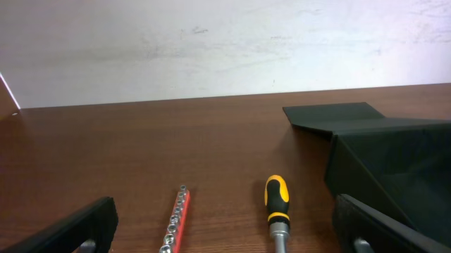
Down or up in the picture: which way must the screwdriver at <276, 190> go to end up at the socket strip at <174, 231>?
Down.

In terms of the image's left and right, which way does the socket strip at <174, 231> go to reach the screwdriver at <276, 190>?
Right.

